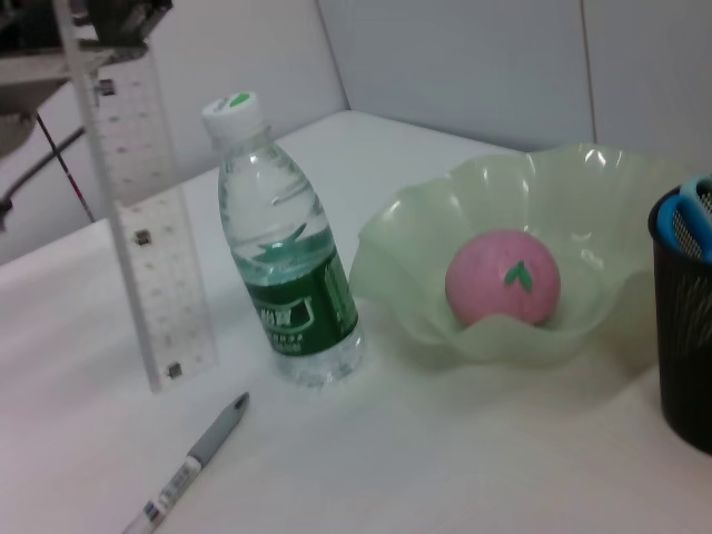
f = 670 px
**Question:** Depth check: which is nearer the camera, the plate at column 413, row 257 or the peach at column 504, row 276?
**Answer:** Of the plate at column 413, row 257 and the peach at column 504, row 276, the shallower in depth is the peach.

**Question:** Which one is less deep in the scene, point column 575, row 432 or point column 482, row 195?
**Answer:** Out of point column 575, row 432 and point column 482, row 195, closest to the camera is point column 575, row 432.

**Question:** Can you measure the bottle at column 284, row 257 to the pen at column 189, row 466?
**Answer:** As the crow flies, the bottle at column 284, row 257 to the pen at column 189, row 466 is 129 millimeters.

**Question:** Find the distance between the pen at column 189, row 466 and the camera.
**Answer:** The pen at column 189, row 466 has a depth from the camera of 382 millimeters.

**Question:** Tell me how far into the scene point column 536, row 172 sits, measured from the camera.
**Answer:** The camera sees point column 536, row 172 at a depth of 496 millimeters.

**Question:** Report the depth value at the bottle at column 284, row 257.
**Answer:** The distance between the lens and the bottle at column 284, row 257 is 376 millimeters.

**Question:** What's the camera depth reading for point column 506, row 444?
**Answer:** The distance between the lens and point column 506, row 444 is 346 millimeters.

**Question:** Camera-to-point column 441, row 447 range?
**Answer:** In this image, the depth of point column 441, row 447 is roughly 356 millimeters.

